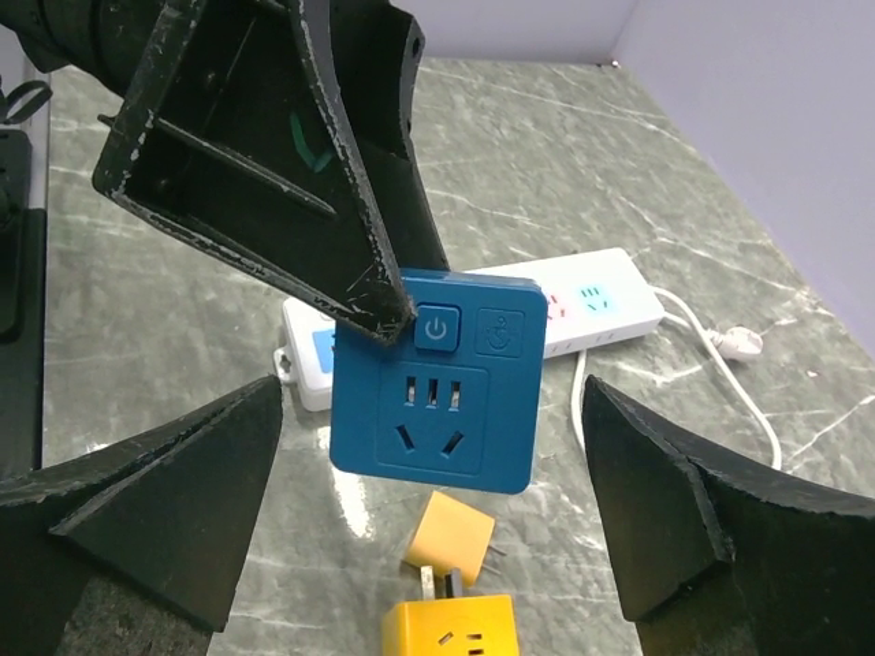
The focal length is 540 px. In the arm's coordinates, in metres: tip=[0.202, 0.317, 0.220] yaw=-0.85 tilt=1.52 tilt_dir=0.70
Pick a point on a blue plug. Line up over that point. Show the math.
Blue plug: at (435, 409)
Spot straight below the gripper: (428, 393)
Gap right in the image: about 0.002 m
Gap up in the image: about -0.003 m
Image right, in the arm's axes = (cos(yaw), sin(yaw)) = (cos(-0.85), sin(-0.85)) = (0.660, -0.751)
Image up, in the arm's axes = (-sin(yaw), cos(yaw)) = (0.751, 0.660)
Move = gap right * image right + gap up * image up = 0.002 * (0.660, -0.751) + (-0.003) * (0.751, 0.660) = (-0.001, -0.003) m
Goal = tip + move = (0.202, 0.317) + (-0.001, -0.003) = (0.201, 0.314) m
Length of the move = sqrt((-0.001)^2 + (-0.003)^2) = 0.003 m
Lined up already (within 0.02 m)? 0.003 < 0.02, so yes
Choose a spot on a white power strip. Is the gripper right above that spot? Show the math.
White power strip: at (603, 301)
Spot straight below the gripper: (428, 393)
Gap right in the image: about 0.175 m
Gap up in the image: about 0.204 m
Image right, in the arm's axes = (cos(yaw), sin(yaw)) = (cos(-0.85), sin(-0.85)) = (0.660, -0.751)
Image up, in the arm's axes = (-sin(yaw), cos(yaw)) = (0.751, 0.660)
Move = gap right * image right + gap up * image up = 0.175 * (0.660, -0.751) + 0.204 * (0.751, 0.660) = (0.269, 0.003) m
Goal = tip + move = (0.202, 0.317) + (0.269, 0.003) = (0.471, 0.320) m
Length of the move = sqrt(0.269^2 + 0.003^2) = 0.269 m
Lined up (within 0.02 m)? 0.269 >= 0.02, so no
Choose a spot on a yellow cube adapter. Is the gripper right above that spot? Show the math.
Yellow cube adapter: at (454, 533)
Spot straight below the gripper: (428, 393)
Gap right in the image: about 0.052 m
Gap up in the image: about 0.015 m (measured parallel to the ground, though from here the point appears below the landing spot)
Image right, in the arm's axes = (cos(yaw), sin(yaw)) = (cos(-0.85), sin(-0.85)) = (0.660, -0.751)
Image up, in the arm's axes = (-sin(yaw), cos(yaw)) = (0.751, 0.660)
Move = gap right * image right + gap up * image up = 0.052 * (0.660, -0.751) + 0.015 * (0.751, 0.660) = (0.046, -0.029) m
Goal = tip + move = (0.202, 0.317) + (0.046, -0.029) = (0.248, 0.288) m
Length of the move = sqrt(0.046^2 + (-0.029)^2) = 0.054 m
Lined up (within 0.02 m)? 0.054 >= 0.02, so no
